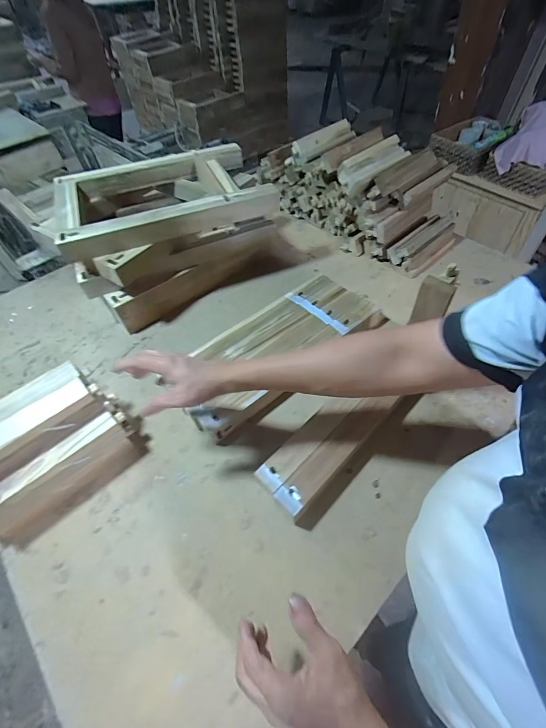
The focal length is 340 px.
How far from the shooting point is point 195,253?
799 millimetres

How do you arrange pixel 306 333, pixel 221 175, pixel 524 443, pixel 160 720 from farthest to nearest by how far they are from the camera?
1. pixel 221 175
2. pixel 306 333
3. pixel 160 720
4. pixel 524 443

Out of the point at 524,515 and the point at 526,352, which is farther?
the point at 526,352

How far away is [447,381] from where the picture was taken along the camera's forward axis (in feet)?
1.270

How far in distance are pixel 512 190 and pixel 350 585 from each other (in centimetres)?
162.5

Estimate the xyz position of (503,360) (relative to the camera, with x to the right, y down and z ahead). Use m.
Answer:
(0.224, -0.005, 0.319)

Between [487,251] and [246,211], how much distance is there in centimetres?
66.0

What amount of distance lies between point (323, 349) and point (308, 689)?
35.0 centimetres

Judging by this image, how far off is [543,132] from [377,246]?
38.66 inches

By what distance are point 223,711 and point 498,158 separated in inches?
69.77

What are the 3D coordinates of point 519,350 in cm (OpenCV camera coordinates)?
(22.8, -1.3, 30.1)

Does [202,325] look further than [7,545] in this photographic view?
Yes

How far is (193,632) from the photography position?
0.482 metres

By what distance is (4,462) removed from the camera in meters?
0.535

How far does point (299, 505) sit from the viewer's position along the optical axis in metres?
0.520

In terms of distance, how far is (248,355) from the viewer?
0.707m

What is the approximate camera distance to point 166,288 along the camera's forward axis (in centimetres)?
80.0

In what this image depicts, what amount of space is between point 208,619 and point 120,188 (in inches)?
36.69

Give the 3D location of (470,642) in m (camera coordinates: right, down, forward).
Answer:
(0.155, 0.216, 0.264)

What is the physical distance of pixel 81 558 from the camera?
550 millimetres

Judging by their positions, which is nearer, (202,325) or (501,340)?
(501,340)

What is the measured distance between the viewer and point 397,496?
1.827ft

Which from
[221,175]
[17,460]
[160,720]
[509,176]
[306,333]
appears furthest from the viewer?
[509,176]
